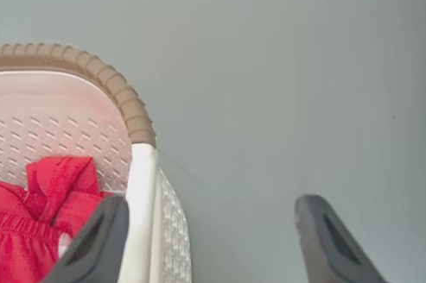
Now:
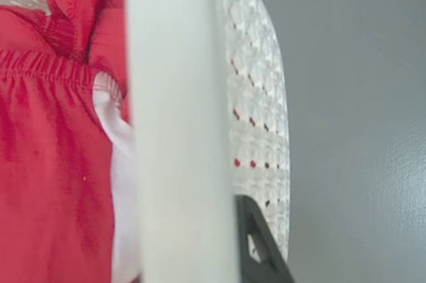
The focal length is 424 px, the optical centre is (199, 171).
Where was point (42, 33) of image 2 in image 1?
[22, 202]
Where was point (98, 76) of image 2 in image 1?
[62, 235]
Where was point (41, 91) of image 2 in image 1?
[23, 245]
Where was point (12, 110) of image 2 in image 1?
[0, 256]
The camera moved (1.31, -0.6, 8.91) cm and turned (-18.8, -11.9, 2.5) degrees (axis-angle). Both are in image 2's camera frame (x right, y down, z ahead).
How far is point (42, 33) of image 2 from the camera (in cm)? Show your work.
Same point in image 1: (22, 202)
Lens distortion: small
With the camera's turn undone = (22, 202) rotated by (18.8, 11.9, -2.5) degrees = (114, 68)
Shift in x = 114 - 42 = 72 px
Pixels from centre = 114 - 199 = -85 px
Depth = (focal length * move right - pixels from centre * move ahead) / shift = (424 * 1.31 - (-85) * 8.91) / 72 = (555.44 - (-757.35)) / 72 = 1312.79 / 72 = 18.2 cm
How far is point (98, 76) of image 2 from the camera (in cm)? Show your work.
Same point in image 1: (62, 235)
Lens distortion: small
With the camera's turn undone = (62, 235) rotated by (18.8, 11.9, -2.5) degrees = (155, 98)
Shift in x = 155 - 98 = 57 px
Pixels from centre = 155 - 199 = -44 px
Depth = (focal length * move right - pixels from centre * move ahead) / shift = (424 * 1.31 - (-44) * 8.91) / 57 = (555.44 - (-392.04)) / 57 = 947.48 / 57 = 16.6 cm
